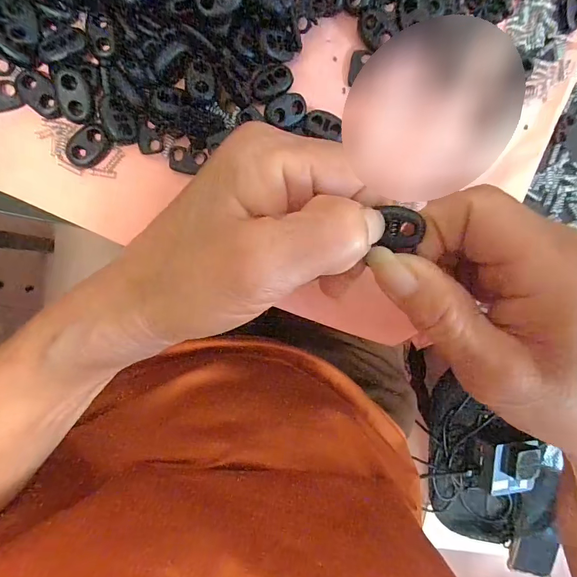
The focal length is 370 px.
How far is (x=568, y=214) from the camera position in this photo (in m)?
0.217

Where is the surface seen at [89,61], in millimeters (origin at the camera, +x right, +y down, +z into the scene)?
(-87, -99, 164)

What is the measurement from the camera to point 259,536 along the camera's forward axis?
21.6 cm

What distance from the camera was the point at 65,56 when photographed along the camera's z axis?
162 millimetres

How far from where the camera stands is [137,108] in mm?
172

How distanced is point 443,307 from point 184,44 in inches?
6.21

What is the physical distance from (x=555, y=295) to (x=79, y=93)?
20.3 centimetres

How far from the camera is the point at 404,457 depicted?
1.058 ft

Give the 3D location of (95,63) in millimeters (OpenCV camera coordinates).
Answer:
(-85, -98, 165)

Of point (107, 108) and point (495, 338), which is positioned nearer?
point (495, 338)

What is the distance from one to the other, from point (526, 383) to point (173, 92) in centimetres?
18.7

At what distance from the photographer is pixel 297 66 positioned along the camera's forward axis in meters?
0.186

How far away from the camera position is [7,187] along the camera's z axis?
0.170 m

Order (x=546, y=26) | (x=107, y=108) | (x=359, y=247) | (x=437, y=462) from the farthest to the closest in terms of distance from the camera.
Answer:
(x=437, y=462) > (x=546, y=26) > (x=107, y=108) > (x=359, y=247)

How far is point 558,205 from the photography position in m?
0.215

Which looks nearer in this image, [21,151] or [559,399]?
[559,399]

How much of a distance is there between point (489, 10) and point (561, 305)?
172 millimetres

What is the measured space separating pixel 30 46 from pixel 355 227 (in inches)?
6.40

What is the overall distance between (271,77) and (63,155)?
0.340 feet

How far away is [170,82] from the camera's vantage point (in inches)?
6.77

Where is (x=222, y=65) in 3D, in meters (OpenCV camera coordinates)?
(-0.030, -0.102, 0.173)

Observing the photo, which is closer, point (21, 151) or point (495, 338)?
point (495, 338)

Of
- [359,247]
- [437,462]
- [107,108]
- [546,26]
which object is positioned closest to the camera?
[359,247]
